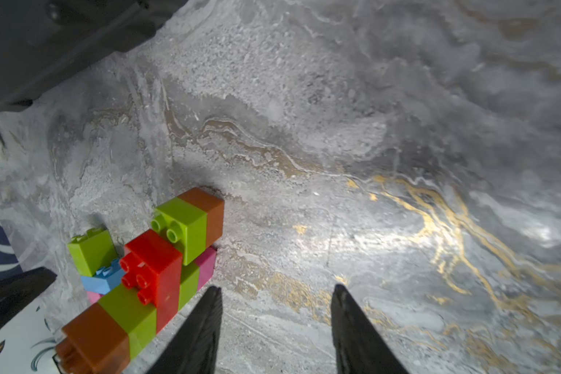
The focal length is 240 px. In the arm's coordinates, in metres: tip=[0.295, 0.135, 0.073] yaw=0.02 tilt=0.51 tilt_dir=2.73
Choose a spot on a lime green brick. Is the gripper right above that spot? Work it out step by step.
Lime green brick: pixel (134, 316)
Where the gripper would land: (328, 223)
Gap right in the image ≈ -0.099 m
Gap up in the image ≈ -0.052 m
Image right, in the arm's axes = (cos(yaw), sin(yaw)) = (cos(0.02), sin(0.02)) = (1.000, 0.020)
Image up, in the arm's axes = (-sin(yaw), cos(yaw)) = (-0.020, 1.000)
Move = gap right × image right + gap up × image up = -0.099 × (1.000, 0.020) + (-0.052) × (-0.020, 1.000) = (-0.098, -0.054) m
Target = tip + move = (0.295, 0.135) + (-0.098, -0.054) = (0.197, 0.081) m
Distance to move = √((-0.098)² + (-0.054)²) = 0.112 m
Lined up (within 0.02 m)? 0.112 ≥ 0.02, so no
